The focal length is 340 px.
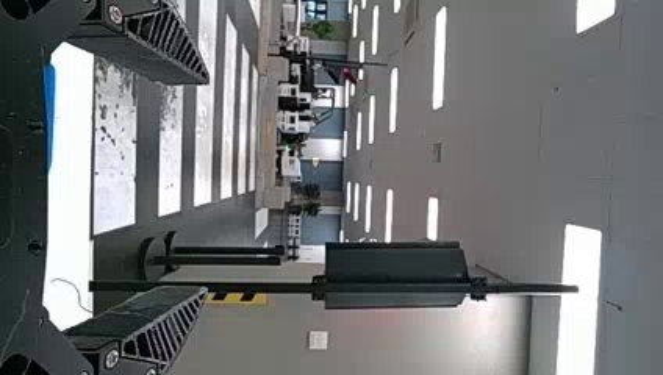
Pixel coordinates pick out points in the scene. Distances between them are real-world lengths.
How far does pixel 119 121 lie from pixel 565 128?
8.760 feet

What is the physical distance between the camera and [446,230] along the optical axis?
396.1 centimetres

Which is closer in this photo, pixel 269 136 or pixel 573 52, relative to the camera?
pixel 573 52

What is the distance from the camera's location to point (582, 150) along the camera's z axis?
2007 millimetres

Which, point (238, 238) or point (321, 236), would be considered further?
point (321, 236)

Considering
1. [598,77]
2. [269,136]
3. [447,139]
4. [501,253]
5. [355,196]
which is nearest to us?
[598,77]

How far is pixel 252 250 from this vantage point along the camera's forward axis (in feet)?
8.496

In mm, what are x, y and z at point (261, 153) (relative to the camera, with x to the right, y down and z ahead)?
(-1409, -636, 6790)

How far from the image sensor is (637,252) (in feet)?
5.440

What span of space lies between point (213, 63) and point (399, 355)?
10.530ft

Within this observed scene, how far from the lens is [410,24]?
551.4cm

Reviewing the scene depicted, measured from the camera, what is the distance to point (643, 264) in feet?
5.319

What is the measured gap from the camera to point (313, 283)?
1551 millimetres

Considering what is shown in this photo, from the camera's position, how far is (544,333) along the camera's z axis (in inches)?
89.82

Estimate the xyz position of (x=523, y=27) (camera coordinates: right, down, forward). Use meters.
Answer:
(1.474, -1.226, 2.593)

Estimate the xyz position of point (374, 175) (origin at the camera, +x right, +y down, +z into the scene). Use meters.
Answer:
(1.013, -0.236, 8.148)

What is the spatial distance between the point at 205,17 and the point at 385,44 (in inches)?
192.23

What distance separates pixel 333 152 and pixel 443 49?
889.0 cm

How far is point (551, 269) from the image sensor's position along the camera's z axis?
2.241m

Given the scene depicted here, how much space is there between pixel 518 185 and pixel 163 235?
8.878 feet

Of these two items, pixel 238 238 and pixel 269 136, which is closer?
pixel 238 238

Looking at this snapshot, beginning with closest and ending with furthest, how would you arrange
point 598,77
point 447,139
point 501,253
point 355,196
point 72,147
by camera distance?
point 72,147
point 598,77
point 501,253
point 447,139
point 355,196

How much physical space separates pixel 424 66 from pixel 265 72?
3.188 metres
